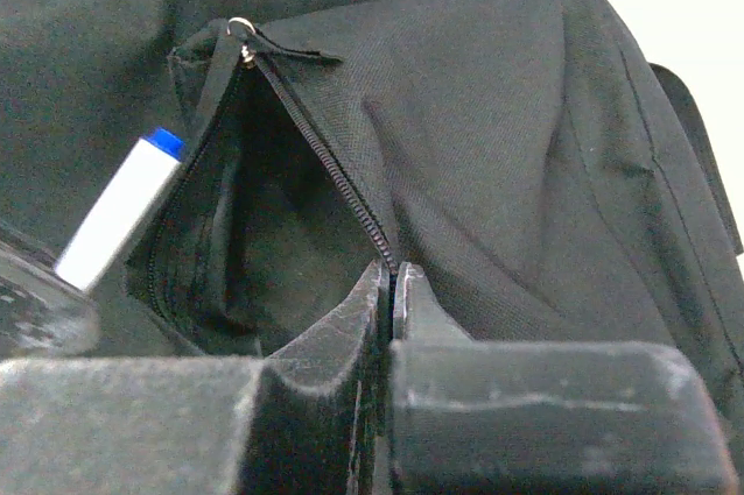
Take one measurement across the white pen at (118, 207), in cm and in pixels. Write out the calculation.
True size ≈ 1.2 cm
Edge pixels: (100, 195), (139, 221)
Size in the image = sqrt((139 - 100)^2 + (221 - 195)^2) = 47 px
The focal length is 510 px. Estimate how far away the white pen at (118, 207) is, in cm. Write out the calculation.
Depth = focal length * true size / size in the image = 510 * 1.2 / 47 = 13.0 cm
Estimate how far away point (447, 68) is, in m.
0.201
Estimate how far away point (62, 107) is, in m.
0.201
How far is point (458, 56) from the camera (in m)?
0.206
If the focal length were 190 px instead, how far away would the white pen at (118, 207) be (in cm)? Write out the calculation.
Depth = focal length * true size / size in the image = 190 * 1.2 / 47 = 4.9 cm
